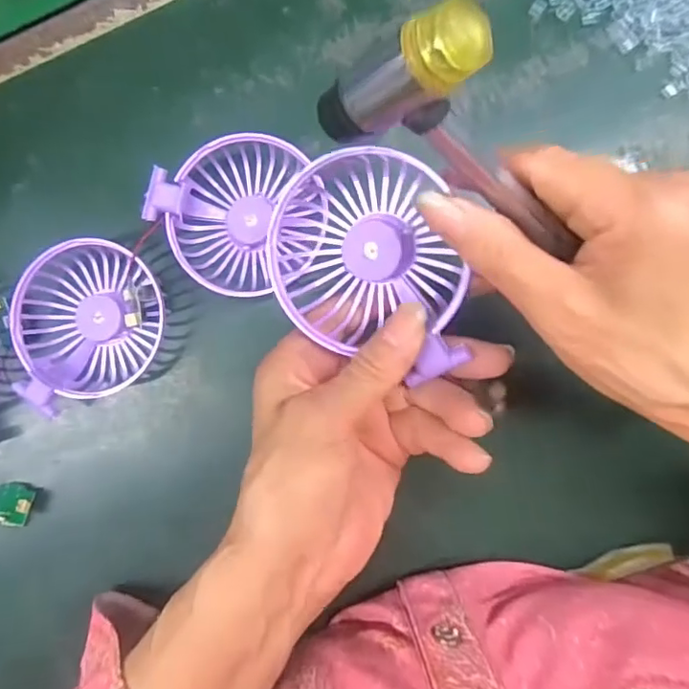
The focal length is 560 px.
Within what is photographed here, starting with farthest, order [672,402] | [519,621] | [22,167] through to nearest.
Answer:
[22,167]
[519,621]
[672,402]

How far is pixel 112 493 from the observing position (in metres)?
0.34

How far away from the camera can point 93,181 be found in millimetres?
325

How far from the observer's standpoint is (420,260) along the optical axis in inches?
10.32

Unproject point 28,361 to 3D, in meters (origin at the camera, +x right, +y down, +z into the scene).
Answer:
(-0.183, 0.009, 0.298)

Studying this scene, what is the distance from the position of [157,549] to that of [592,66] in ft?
1.27

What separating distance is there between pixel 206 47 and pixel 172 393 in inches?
8.49

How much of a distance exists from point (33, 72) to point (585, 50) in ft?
1.11

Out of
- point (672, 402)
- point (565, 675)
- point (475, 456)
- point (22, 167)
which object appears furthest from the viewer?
point (22, 167)

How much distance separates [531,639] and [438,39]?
9.66 inches

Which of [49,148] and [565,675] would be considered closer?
[565,675]

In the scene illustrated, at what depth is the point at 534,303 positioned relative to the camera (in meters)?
0.20

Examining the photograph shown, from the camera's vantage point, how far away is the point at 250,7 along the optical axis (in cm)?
32.0

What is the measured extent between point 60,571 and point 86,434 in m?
0.09

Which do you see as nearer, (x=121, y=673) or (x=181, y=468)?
(x=121, y=673)

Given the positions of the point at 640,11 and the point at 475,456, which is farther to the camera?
the point at 640,11

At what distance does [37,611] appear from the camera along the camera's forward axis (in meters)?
0.35

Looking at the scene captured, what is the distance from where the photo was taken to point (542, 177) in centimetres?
20.2

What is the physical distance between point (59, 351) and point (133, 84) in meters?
0.17

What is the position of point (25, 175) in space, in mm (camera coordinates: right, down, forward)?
(-204, -108, 321)

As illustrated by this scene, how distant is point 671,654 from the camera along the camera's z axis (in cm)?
25.4

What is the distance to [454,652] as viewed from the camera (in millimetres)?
263

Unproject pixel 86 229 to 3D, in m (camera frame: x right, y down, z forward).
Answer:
(-0.166, -0.074, 0.329)
